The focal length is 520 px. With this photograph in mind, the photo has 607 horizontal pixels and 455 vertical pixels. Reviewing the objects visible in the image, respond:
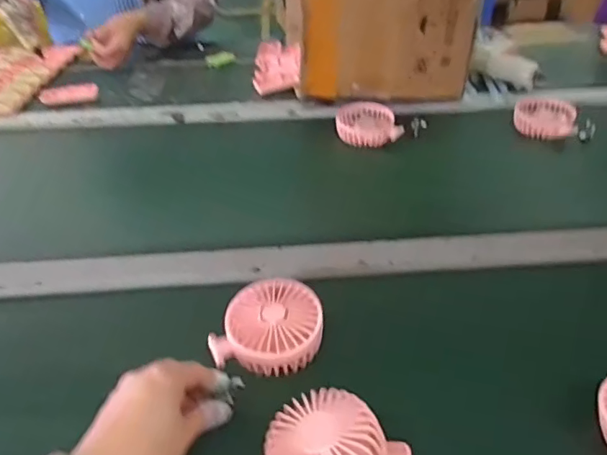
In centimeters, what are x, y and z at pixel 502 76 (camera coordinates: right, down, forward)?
(34.6, -26.2, 90.4)

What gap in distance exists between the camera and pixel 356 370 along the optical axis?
54.4 cm

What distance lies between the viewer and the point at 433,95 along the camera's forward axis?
865 mm

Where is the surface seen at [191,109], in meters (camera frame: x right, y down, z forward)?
(-0.187, -0.196, 0.880)

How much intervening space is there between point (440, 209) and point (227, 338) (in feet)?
1.666

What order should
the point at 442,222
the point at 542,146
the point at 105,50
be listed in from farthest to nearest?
1. the point at 105,50
2. the point at 442,222
3. the point at 542,146

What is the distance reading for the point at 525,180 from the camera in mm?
797

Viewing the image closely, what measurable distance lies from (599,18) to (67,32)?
4.080ft

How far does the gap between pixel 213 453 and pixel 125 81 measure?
0.793 metres

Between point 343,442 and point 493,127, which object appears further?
point 493,127

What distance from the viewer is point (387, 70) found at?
0.840 metres

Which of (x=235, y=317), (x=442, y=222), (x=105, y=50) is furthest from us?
(x=105, y=50)

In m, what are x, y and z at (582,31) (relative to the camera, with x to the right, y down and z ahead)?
(0.605, -0.426, 1.123)

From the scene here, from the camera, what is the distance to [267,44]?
3.607 feet

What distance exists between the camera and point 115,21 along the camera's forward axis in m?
1.003

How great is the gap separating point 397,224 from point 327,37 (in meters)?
0.328

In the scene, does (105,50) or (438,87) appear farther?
(105,50)

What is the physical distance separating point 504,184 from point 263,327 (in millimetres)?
514

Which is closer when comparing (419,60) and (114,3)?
(419,60)

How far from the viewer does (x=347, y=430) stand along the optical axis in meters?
0.379

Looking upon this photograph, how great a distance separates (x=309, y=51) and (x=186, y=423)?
59.8 cm

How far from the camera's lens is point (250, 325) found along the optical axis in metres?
0.476

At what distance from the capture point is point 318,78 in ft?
2.752
